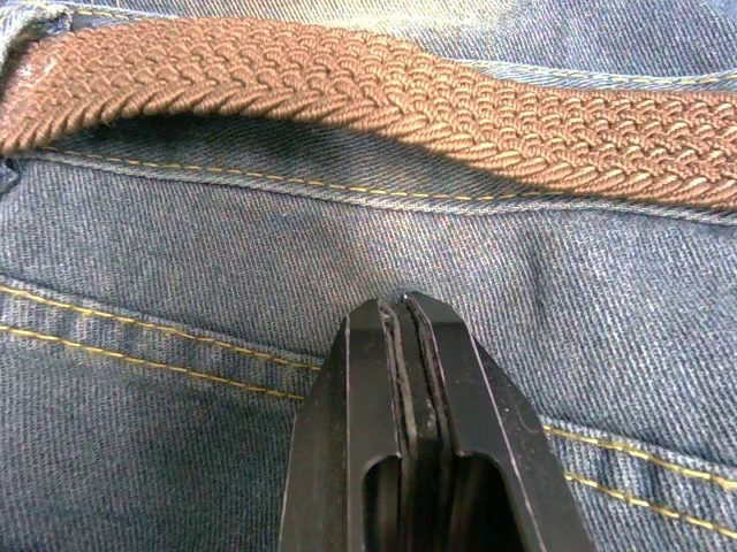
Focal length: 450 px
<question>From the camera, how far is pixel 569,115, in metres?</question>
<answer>0.095 m</answer>
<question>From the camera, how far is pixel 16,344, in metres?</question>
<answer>0.095 m</answer>
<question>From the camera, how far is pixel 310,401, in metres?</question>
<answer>0.067 m</answer>
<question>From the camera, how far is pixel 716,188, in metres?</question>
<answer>0.087 m</answer>
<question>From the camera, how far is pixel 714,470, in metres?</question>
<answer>0.077 m</answer>
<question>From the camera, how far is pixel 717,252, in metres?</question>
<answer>0.090 m</answer>
